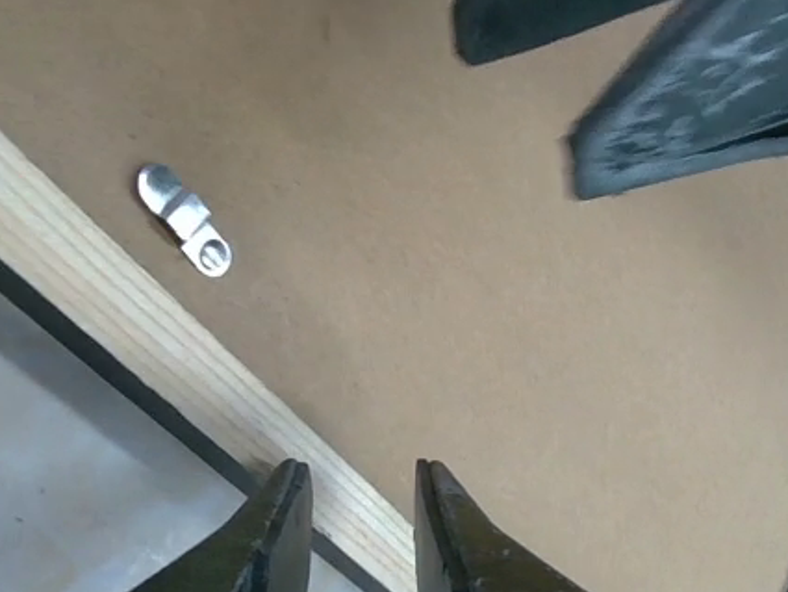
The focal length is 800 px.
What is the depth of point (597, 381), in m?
0.23
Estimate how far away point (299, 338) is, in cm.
16.3
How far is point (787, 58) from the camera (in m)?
0.11
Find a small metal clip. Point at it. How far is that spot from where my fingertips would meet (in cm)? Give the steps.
Where the fingertips would meet: pixel (358, 475), depth ≈ 14.9 cm
Small metal clip: pixel (173, 203), depth ≈ 14.1 cm
Forward = object depth - fingertip depth = 14.1 - 14.9 = -0.8 cm
Right of the fingertips ≈ -3.2 cm
Down from the fingertips ≈ -4.9 cm
Total distance = √(forward² + right² + down²) = √((-0.8)² + (-3.2)² + (-4.9)²) = 5.9 cm
